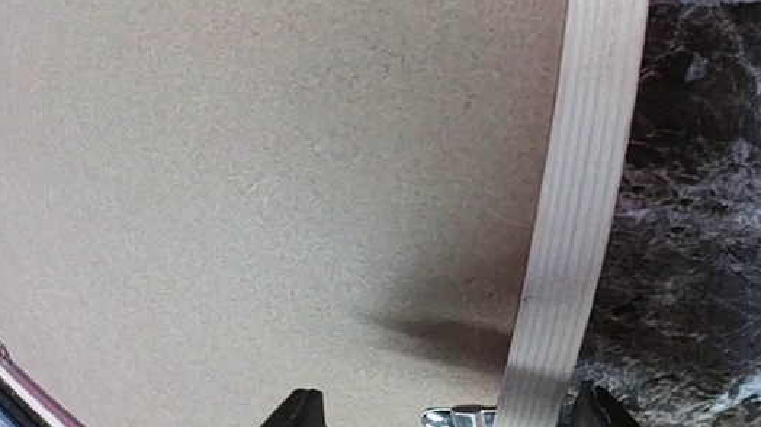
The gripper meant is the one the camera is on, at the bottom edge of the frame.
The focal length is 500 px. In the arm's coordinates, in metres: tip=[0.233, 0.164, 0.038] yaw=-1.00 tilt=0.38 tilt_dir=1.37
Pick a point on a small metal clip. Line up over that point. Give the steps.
Small metal clip: at (471, 421)
Spot straight below the gripper: (473, 362)
Offset right in the image ≈ 0.000 m
Offset up in the image ≈ -0.019 m
Image right, in the arm's axes = (cos(yaw), sin(yaw)) = (cos(-1.00), sin(-1.00)) = (0.540, -0.841)
Image up, in the arm's axes = (-sin(yaw), cos(yaw)) = (0.841, 0.540)
Move = offset right × image right + offset up × image up = 0.000 × (0.540, -0.841) + (-0.019) × (0.841, 0.540) = (-0.016, -0.010) m
Target = tip + move = (0.233, 0.164) + (-0.016, -0.010) = (0.217, 0.154) m
Distance to move = √((-0.016)² + (-0.010)²) = 0.019 m
Lined up before moving (within 0.02 m)? 0.019 < 0.02, so yes
